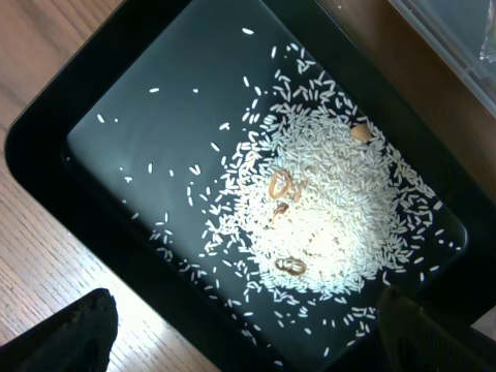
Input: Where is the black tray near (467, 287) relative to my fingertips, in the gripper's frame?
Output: The TCP reaches the black tray near (467, 287) after a tool-frame translation of 15 cm to the right, 8 cm down and 10 cm forward.
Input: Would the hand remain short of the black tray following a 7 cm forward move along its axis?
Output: yes
